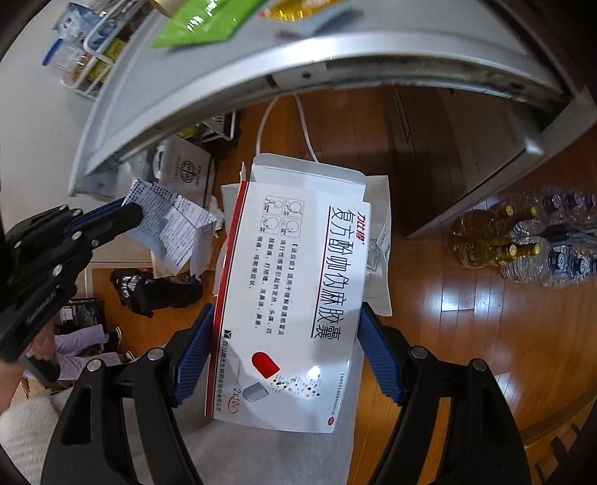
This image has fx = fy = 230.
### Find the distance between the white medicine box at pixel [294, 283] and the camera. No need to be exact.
Maybe 0.11 m.

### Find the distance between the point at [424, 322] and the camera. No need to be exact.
Maybe 0.66 m.

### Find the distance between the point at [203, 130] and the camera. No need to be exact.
Maybe 0.77 m.

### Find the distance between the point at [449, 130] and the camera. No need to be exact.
Maybe 0.20 m.

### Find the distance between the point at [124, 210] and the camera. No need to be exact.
Maybe 0.12 m.

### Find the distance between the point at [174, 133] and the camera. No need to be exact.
Maybe 0.14 m.

